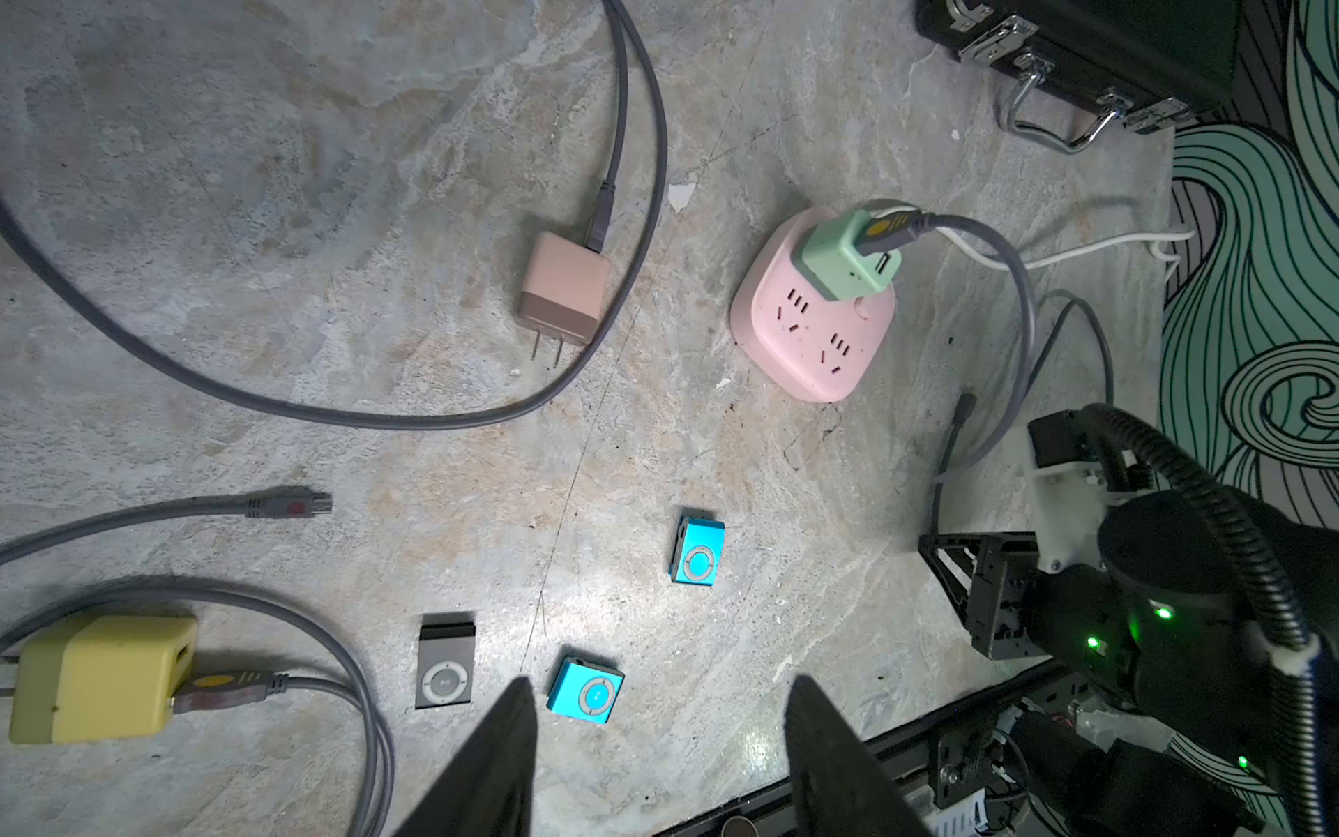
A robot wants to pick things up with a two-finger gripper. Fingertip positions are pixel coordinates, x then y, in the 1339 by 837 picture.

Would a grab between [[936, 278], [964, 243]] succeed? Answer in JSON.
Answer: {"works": true}

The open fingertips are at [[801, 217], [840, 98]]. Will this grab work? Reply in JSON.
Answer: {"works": false, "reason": "misses"}

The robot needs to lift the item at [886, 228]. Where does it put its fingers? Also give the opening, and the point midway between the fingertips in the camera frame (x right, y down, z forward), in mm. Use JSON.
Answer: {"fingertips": [[899, 295], [938, 191]], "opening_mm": 58, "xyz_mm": [138, -92, 250]}

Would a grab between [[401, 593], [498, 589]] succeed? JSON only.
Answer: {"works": false, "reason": "misses"}

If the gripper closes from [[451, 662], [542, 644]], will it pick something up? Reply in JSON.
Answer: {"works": false, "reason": "finger_hits_object"}

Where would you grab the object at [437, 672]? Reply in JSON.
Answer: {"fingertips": [[397, 664], [493, 656]]}

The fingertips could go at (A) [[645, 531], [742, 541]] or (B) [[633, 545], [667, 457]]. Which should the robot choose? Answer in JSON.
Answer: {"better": "A", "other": "misses"}

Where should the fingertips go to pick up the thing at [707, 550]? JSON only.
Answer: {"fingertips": [[658, 543], [727, 551]]}

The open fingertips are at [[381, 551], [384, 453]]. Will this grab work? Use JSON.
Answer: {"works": false, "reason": "misses"}

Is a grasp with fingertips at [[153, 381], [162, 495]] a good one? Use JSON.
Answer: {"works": false, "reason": "misses"}

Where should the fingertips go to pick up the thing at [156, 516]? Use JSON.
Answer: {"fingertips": [[249, 467], [254, 549]]}

